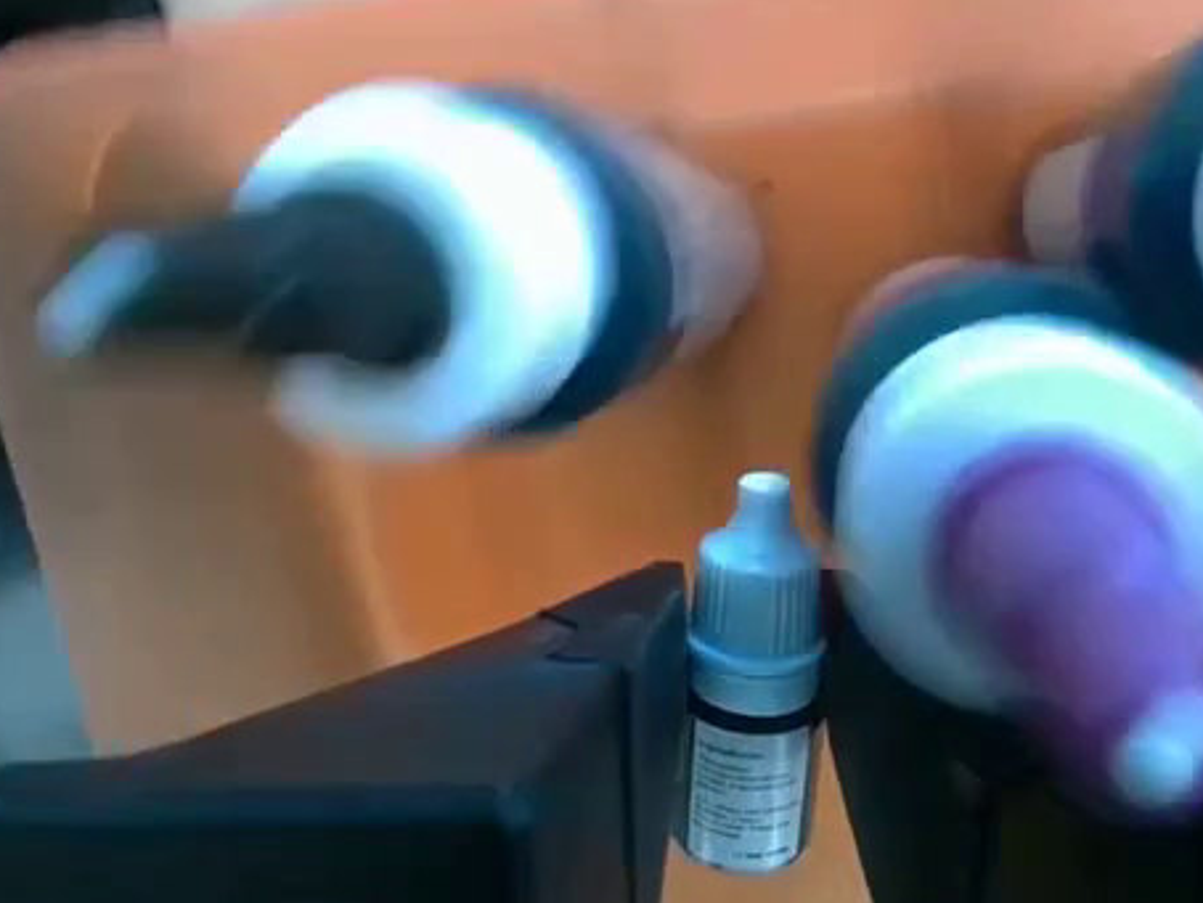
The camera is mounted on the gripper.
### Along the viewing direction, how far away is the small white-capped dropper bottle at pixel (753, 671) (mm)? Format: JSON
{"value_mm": 92}

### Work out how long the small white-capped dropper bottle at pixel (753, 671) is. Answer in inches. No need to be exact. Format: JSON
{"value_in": 2}

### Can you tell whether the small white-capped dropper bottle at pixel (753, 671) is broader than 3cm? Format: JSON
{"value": false}

